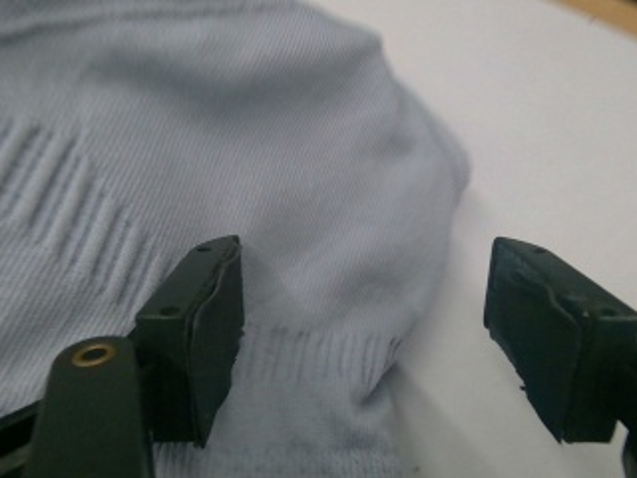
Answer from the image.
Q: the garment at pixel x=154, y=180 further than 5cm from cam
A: Yes.
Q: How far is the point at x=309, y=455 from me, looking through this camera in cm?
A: Around 9.0cm.
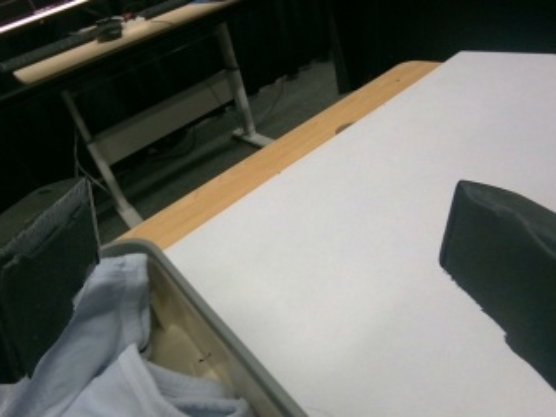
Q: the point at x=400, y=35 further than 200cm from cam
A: No.
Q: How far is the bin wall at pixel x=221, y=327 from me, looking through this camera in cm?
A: Around 18.3cm.
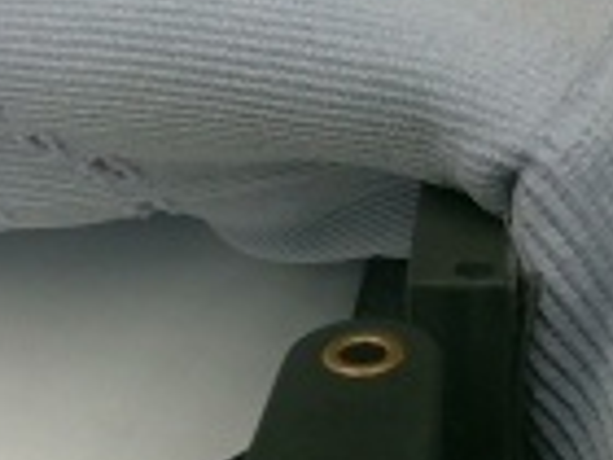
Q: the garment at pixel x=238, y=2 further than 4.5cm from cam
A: Yes.
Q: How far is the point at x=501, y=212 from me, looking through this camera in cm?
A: Around 9.1cm.
